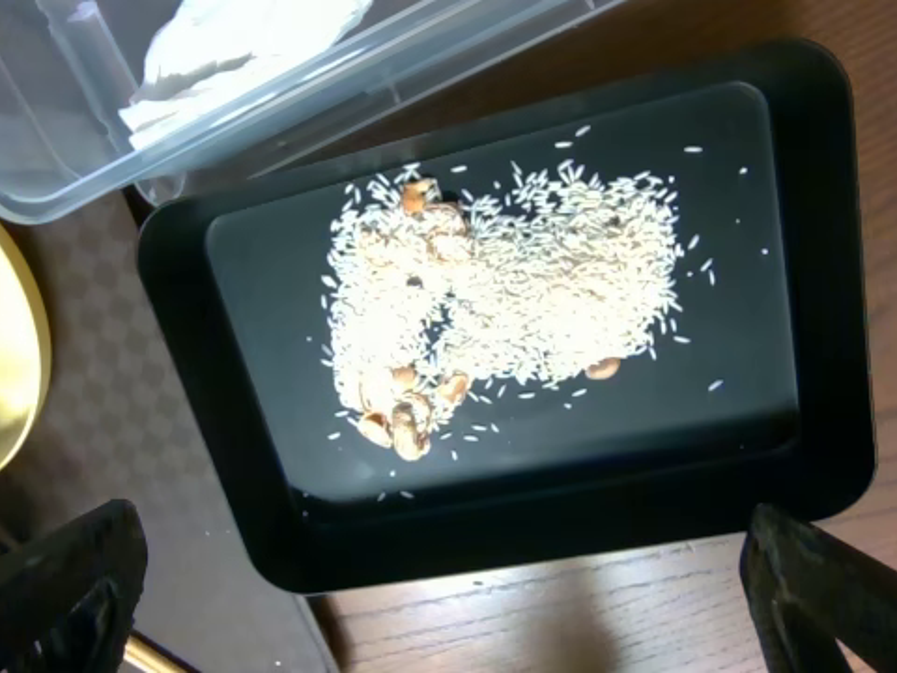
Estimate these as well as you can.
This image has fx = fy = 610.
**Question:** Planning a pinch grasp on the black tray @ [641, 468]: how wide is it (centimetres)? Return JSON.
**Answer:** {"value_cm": 19.1}

